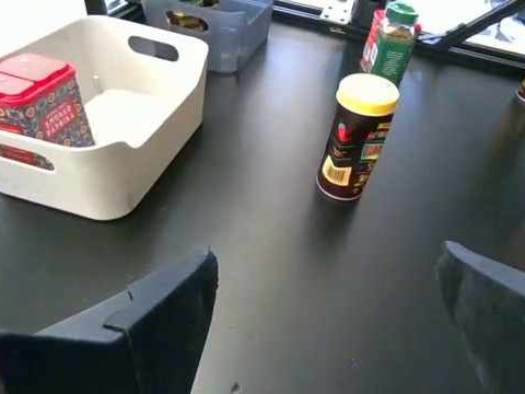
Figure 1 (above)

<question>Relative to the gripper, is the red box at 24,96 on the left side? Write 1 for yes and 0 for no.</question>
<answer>1</answer>
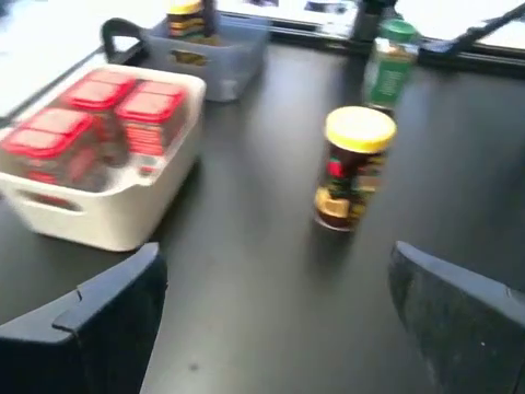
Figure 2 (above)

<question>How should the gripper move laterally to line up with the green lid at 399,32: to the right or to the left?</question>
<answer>Right</answer>
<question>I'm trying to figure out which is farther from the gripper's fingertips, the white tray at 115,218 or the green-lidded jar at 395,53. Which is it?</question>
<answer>The green-lidded jar</answer>
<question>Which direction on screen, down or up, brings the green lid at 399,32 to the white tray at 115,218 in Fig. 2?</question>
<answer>Down</answer>
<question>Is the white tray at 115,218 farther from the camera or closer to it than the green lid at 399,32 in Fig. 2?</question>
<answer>Closer</answer>
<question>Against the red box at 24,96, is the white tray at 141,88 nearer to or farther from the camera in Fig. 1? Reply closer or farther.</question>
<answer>Farther</answer>
